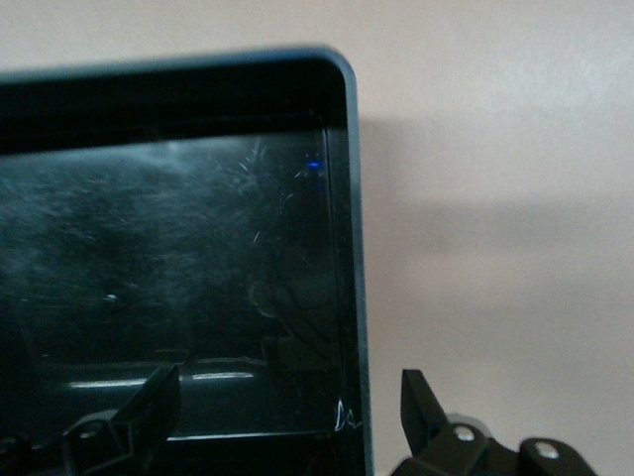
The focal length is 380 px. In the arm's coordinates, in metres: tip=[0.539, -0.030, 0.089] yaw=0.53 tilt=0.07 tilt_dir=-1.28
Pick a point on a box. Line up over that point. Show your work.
Box: at (181, 200)
Where the gripper would land: (304, 304)
Error right in the image ≈ -0.076 m
Error up in the image ≈ 0.069 m
Image right, in the arm's axes = (cos(yaw), sin(yaw)) = (cos(0.53), sin(0.53)) = (0.863, 0.506)
Image up, in the arm's axes = (-sin(yaw), cos(yaw)) = (-0.506, 0.863)
Move = error right × image right + error up × image up = -0.076 × (0.863, 0.506) + 0.069 × (-0.506, 0.863) = (-0.101, 0.021) m
Goal = tip + move = (0.539, -0.030) + (-0.101, 0.021) = (0.438, -0.009) m
Distance to move = √((-0.101)² + 0.021²) = 0.103 m
Lined up to begin with (within 0.02 m)? 0.103 ≥ 0.02, so no
